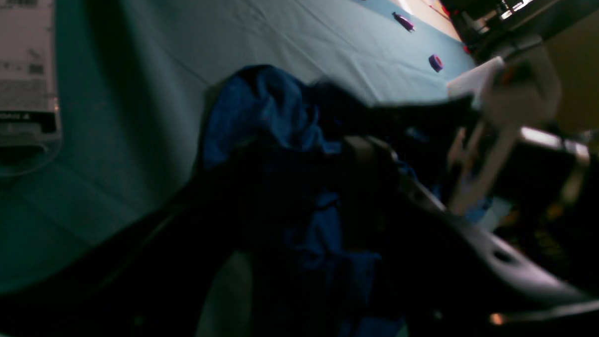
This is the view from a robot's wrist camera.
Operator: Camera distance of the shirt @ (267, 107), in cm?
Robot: 29.3 centimeters
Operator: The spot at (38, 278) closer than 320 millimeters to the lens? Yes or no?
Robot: yes
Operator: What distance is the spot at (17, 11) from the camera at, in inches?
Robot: 7.0 inches
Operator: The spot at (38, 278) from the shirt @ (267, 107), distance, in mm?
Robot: 220 millimeters
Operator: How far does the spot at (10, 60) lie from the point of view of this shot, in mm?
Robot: 164 millimeters
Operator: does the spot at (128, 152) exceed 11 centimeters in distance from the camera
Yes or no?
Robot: yes
